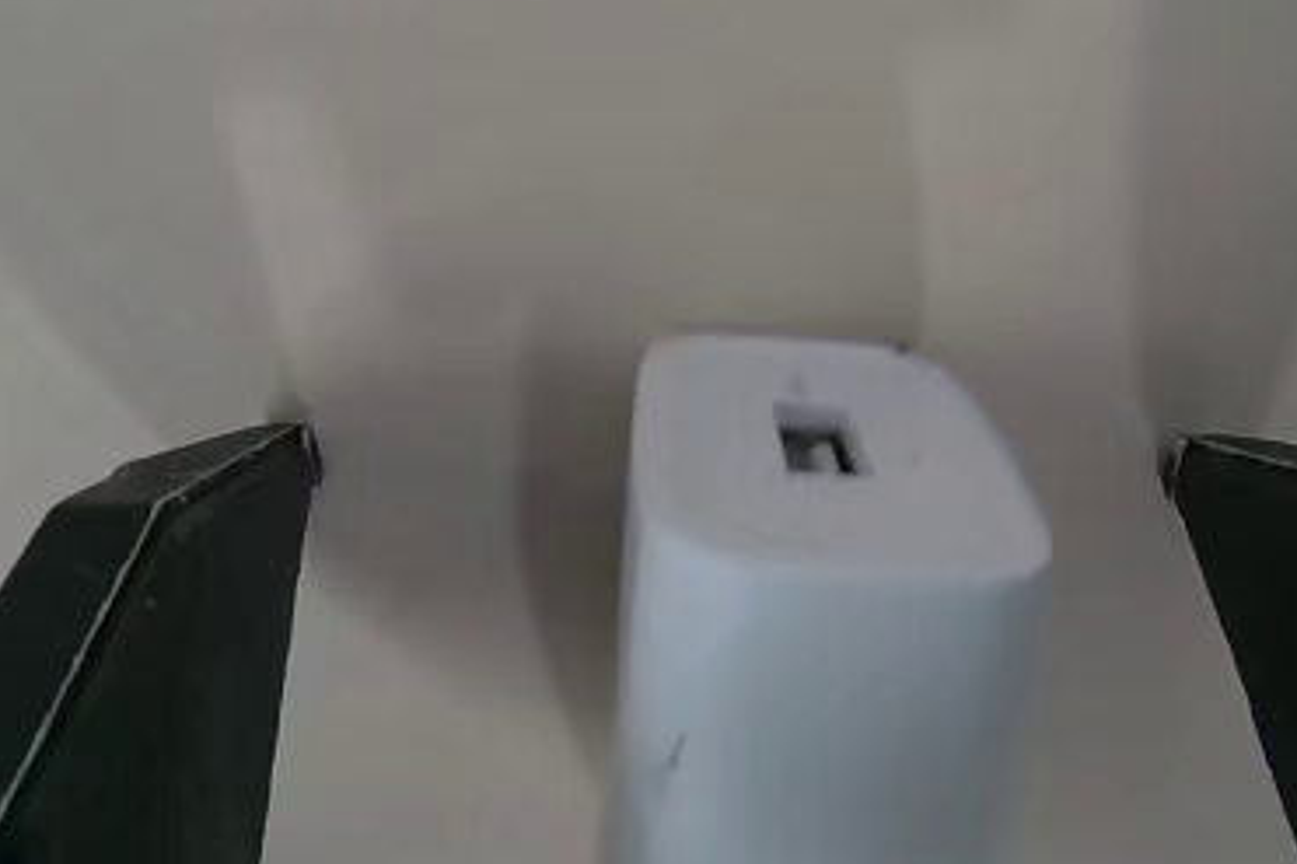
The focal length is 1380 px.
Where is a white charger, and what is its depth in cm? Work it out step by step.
Pixel: (837, 564)
Opposite edges: (620, 727), (1008, 752)
Span in the image = √((1008 - 620)² + (752 - 727)²) = 389 px
Real span ≈ 2.2 cm
Depth = focal length · real span / span in the image = 1380 · 2.2 / 389 = 7.8 cm
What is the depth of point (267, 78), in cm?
9.7
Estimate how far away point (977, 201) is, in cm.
10.1
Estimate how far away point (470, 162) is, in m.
0.099
